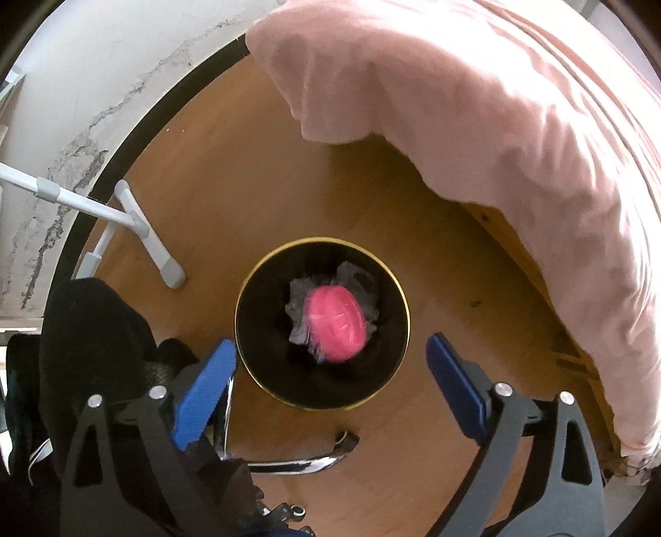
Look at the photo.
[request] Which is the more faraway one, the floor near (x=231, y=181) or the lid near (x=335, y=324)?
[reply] the floor
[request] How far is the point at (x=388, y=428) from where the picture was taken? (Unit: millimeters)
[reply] 549 mm
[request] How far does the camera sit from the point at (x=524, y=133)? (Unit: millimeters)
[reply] 158 mm
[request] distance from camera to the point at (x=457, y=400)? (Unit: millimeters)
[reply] 78 mm
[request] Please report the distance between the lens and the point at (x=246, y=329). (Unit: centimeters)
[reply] 35.9 cm
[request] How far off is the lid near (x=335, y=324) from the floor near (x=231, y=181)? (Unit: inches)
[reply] 21.4 in
